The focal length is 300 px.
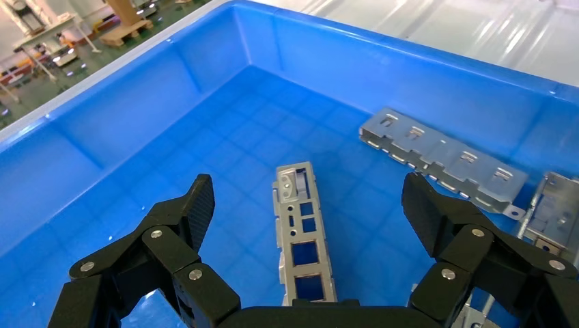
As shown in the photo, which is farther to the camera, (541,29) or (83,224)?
(541,29)

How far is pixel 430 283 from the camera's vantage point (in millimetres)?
81

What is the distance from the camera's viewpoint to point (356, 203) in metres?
0.218

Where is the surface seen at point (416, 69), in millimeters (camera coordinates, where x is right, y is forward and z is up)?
(89, 208, 69)

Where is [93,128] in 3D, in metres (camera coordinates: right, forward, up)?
(-0.166, 0.248, 0.033)

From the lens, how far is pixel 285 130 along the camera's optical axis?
0.270 metres

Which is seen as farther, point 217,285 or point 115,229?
point 115,229

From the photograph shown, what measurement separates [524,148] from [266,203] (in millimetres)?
182

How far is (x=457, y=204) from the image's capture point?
0.412 ft

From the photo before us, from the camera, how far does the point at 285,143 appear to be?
26.2 cm

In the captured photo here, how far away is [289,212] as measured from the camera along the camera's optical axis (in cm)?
19.3

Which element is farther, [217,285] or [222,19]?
[222,19]

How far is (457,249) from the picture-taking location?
0.095 metres

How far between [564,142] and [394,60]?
115 millimetres

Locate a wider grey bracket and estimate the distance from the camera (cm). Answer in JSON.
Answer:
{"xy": [444, 156], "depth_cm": 21.2}

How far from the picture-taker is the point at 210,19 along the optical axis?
0.911 ft

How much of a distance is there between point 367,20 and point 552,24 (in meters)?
0.195

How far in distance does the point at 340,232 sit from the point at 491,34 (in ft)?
0.971
